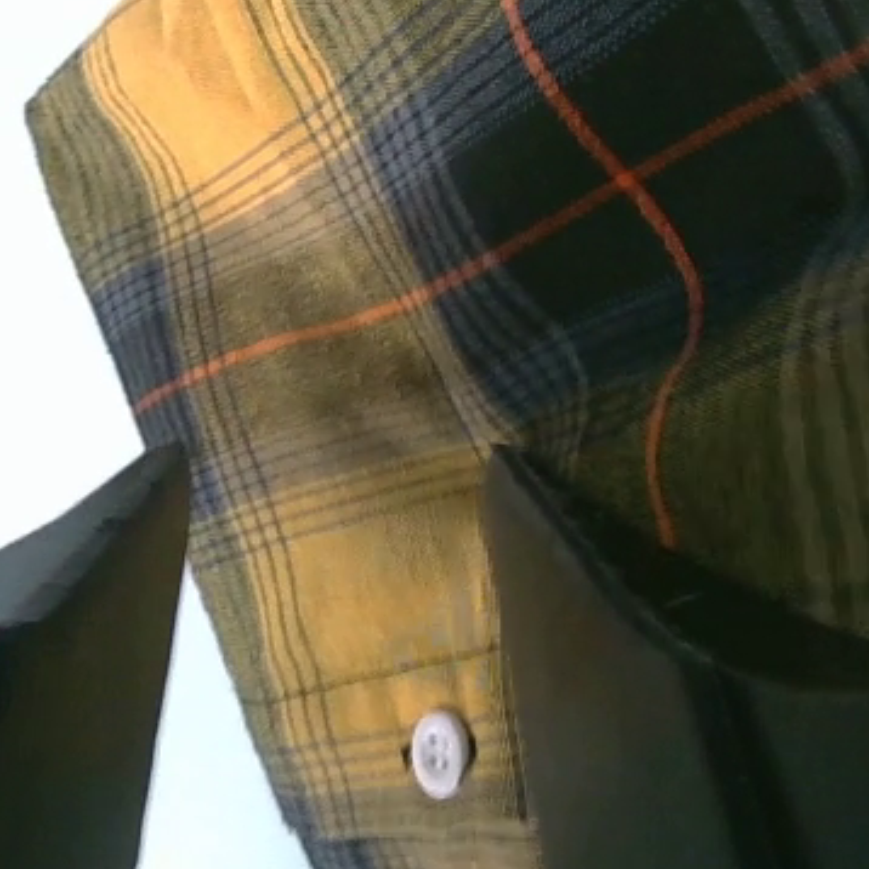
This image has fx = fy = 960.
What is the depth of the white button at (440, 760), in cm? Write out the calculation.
Actual size ~ 1.4 cm
Edge pixels: (440, 712), (440, 799)
Size in pixels = 799 - 712 = 87 px
Depth = focal length * actual size / size in pixels = 960 * 1.4 / 87 = 15.4 cm
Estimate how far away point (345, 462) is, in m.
0.161
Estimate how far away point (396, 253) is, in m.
0.143
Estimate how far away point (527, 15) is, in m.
0.117
